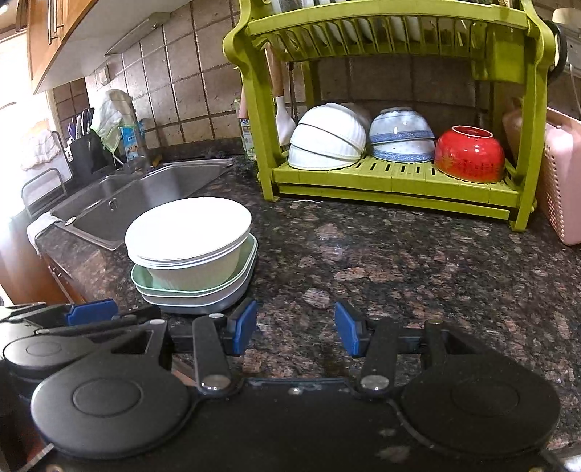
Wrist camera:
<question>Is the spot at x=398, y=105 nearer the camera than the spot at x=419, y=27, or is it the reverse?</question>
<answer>That's the spot at x=419, y=27.</answer>
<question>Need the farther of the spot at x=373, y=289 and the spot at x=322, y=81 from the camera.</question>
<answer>The spot at x=322, y=81 is the farther one.</answer>
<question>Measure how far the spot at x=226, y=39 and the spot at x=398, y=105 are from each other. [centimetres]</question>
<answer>41.3 centimeters or so.</answer>
